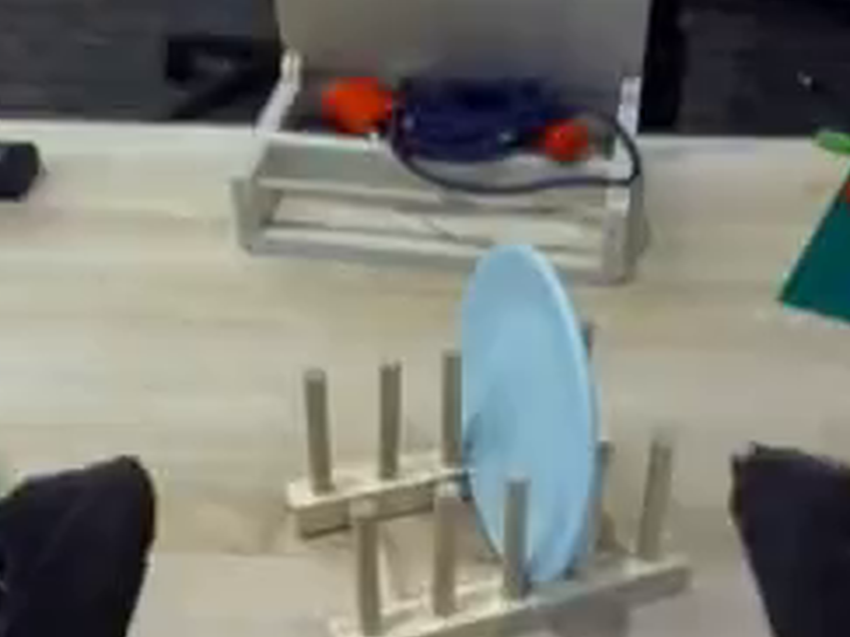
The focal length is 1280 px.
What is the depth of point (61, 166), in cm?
67.7
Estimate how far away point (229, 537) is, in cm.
47.7
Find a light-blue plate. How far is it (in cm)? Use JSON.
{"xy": [526, 400], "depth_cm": 42.5}
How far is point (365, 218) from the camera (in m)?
0.618
